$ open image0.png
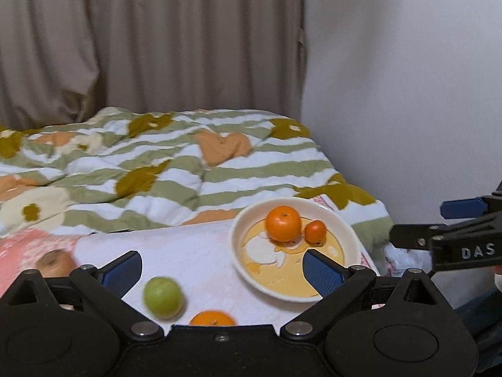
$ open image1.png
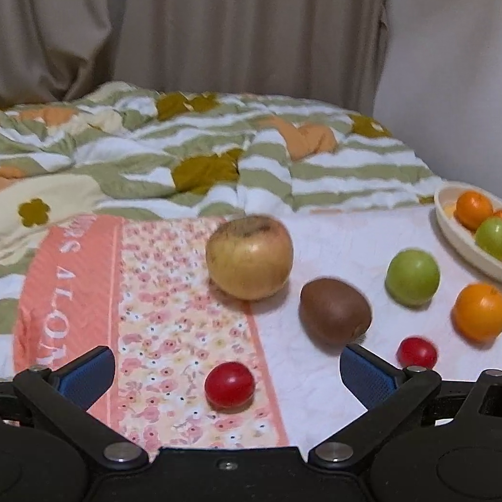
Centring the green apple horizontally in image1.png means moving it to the left.
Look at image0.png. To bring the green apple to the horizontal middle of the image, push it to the right.
